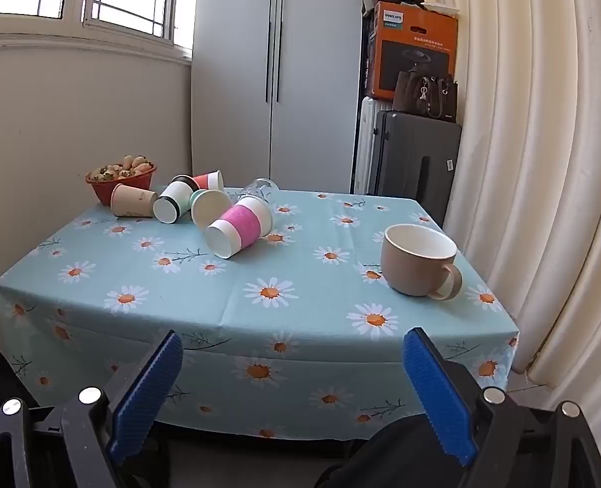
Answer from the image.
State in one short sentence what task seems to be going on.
A gripper seems to be about to pick up or tidy the cups on the table.
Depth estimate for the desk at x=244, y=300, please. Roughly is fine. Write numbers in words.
three hundred fifty-eight millimetres
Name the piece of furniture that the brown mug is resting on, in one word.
table
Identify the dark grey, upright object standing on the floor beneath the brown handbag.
a suitcase
